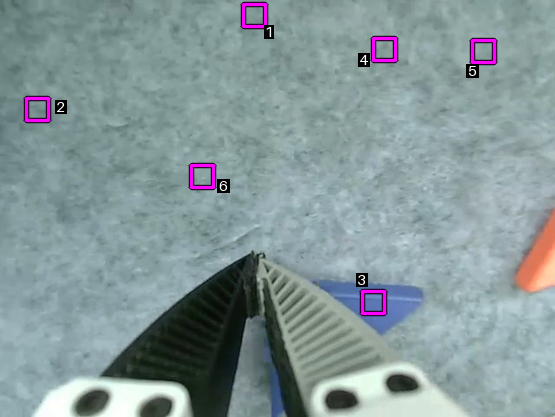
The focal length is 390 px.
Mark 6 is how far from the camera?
Roughly 12.4cm

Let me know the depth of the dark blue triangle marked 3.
Roughly 11.9cm

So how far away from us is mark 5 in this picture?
Roughly 11.1cm

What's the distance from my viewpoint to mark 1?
Roughly 11.2cm

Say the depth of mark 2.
Roughly 12.1cm

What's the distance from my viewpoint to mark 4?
Roughly 11.2cm

